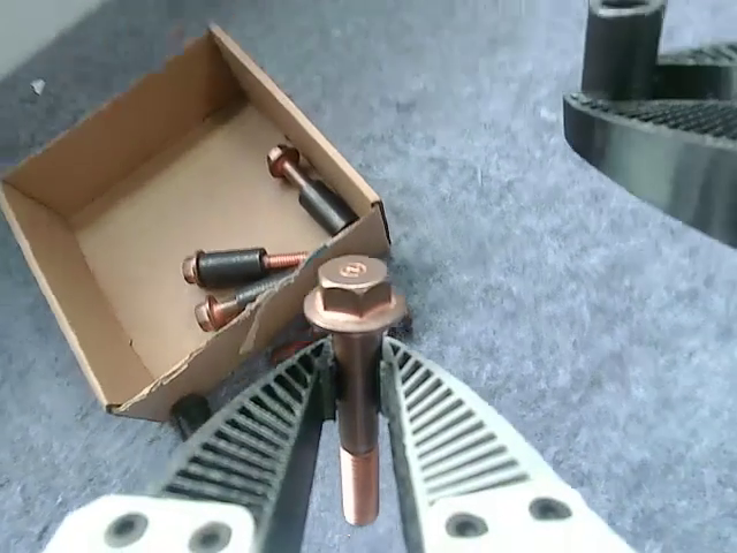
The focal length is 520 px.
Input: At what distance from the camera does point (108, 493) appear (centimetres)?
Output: Roughly 26.2 centimetres
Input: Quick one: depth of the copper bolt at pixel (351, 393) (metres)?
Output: Roughly 0.117 metres
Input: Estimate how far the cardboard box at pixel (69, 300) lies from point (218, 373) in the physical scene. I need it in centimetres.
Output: Roughly 8.1 centimetres
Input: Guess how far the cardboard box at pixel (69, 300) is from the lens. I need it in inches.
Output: Roughly 10.1 inches
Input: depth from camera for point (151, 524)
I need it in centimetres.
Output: Roughly 6.9 centimetres
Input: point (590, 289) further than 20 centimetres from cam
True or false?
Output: True
